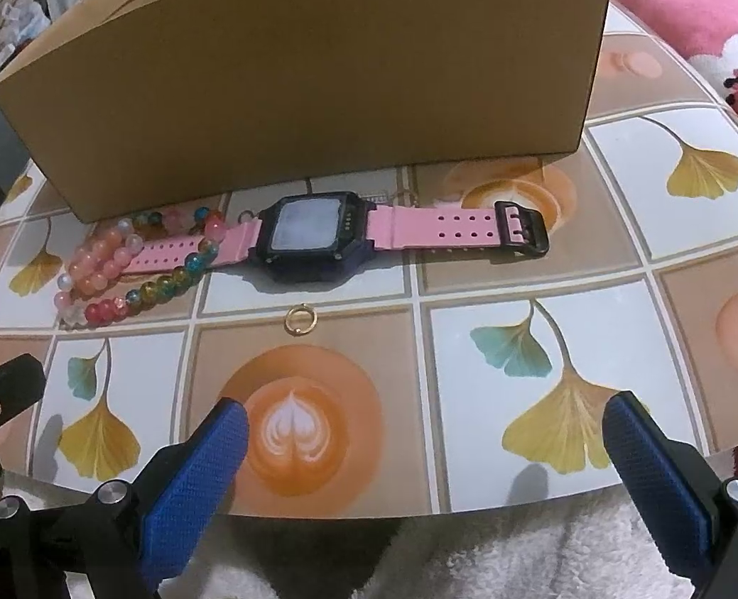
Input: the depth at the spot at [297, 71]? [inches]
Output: ~6.3in
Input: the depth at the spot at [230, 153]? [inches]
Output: ~7.8in
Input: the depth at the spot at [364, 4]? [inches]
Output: ~5.3in
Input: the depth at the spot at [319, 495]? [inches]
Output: ~5.5in
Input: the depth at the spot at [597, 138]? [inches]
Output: ~7.8in
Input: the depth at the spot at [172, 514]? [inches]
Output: ~3.0in
